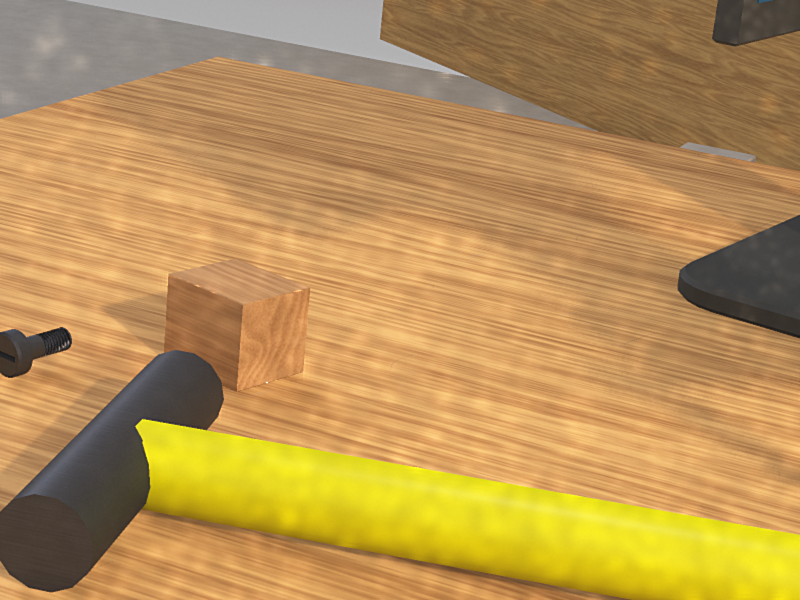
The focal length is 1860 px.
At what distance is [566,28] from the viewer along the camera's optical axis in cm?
506.1

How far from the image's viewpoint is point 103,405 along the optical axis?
1.922 ft

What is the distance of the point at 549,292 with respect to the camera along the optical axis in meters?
0.74

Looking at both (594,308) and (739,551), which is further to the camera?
(594,308)

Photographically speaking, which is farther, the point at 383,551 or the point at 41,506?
the point at 383,551

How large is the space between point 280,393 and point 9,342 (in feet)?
0.29

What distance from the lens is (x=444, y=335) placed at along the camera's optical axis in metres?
0.68

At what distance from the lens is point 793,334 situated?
0.71m

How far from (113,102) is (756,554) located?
566 millimetres

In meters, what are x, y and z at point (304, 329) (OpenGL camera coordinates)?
(-0.032, -0.010, -0.623)

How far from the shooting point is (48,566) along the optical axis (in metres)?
0.47

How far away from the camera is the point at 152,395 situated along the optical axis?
52.9cm

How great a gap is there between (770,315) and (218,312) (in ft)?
0.75

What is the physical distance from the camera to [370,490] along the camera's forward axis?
494mm

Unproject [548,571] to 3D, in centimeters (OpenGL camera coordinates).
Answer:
(3.9, -7.1, -48.7)

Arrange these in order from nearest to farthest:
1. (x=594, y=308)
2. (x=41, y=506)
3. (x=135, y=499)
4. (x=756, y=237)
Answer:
1. (x=41, y=506)
2. (x=135, y=499)
3. (x=594, y=308)
4. (x=756, y=237)

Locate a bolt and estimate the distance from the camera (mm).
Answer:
[29, 349], 595 mm

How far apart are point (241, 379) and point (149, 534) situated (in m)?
0.11
